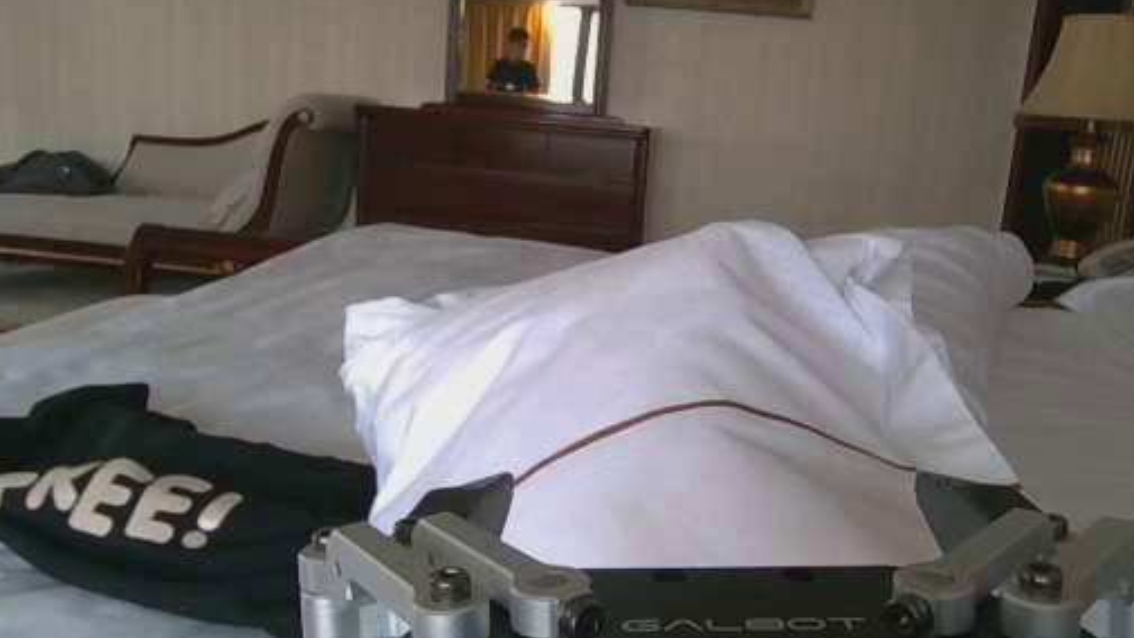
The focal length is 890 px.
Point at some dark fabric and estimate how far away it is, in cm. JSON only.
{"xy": [133, 506], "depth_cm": 55.9}
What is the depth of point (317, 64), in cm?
381.2
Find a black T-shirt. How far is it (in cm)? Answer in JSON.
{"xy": [508, 75], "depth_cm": 376.7}
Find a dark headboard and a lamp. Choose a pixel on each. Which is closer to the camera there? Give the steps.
Dark headboard: pixel (508, 174), depth ≈ 341.7 cm
Lamp: pixel (1101, 79), depth ≈ 238.3 cm
Comparison: 238.3 < 341.7
Closer to the camera: lamp
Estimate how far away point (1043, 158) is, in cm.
356.8
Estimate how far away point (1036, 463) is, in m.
1.042
